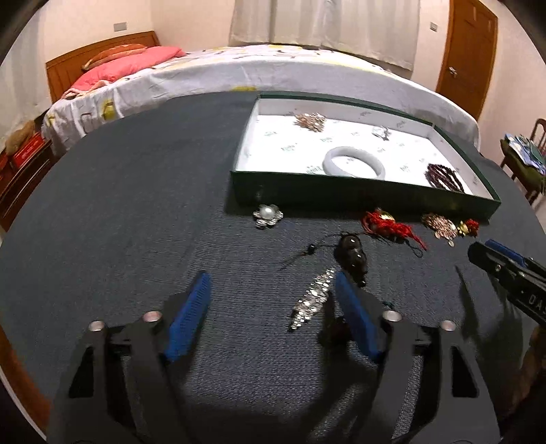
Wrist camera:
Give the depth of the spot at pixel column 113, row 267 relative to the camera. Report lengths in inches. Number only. 5.1
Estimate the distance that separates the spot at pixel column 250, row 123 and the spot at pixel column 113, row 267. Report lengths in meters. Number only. 0.209
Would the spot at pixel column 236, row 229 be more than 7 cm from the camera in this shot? yes
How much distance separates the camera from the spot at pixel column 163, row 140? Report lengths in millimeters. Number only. 256
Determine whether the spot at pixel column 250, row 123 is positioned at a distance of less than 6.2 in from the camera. no
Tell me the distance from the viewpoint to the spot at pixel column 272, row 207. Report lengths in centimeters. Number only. 16.5
